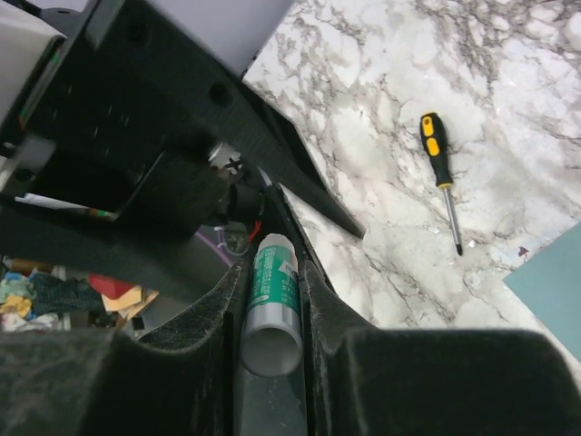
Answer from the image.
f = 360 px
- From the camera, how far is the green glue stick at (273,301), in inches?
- Around 4.4in
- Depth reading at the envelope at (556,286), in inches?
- Around 12.3in
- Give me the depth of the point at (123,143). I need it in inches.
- Around 5.6in
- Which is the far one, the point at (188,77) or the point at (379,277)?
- The point at (379,277)
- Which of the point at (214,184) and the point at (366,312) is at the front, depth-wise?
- The point at (214,184)
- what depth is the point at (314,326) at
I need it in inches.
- Around 3.3in
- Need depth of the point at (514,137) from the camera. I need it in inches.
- Around 13.7in
